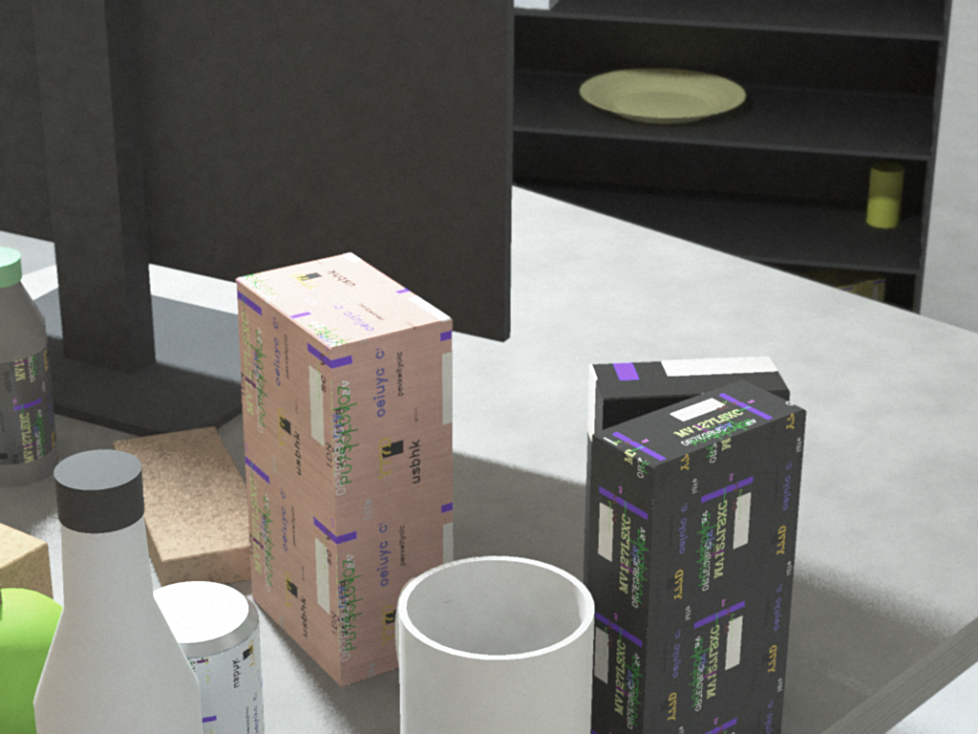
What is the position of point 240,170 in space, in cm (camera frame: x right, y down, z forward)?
(-15.1, -11.9, 121.8)

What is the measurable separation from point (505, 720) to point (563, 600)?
0.236ft

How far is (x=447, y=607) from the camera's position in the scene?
884 mm

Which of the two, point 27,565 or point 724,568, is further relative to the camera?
point 27,565

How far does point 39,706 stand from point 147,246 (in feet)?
1.929

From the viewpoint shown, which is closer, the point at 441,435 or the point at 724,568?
the point at 724,568

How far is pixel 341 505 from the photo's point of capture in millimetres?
944

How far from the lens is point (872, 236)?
2792mm

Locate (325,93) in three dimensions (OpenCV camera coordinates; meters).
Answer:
(-0.095, -0.159, 1.167)

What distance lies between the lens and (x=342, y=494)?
37.09 inches

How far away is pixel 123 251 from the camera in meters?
1.253

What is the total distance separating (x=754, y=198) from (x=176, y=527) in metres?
1.953

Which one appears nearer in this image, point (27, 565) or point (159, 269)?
point (27, 565)

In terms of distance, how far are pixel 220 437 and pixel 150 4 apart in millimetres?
262

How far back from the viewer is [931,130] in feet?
8.891

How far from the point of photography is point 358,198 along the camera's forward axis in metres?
1.184

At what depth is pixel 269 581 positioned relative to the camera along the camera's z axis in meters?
1.033
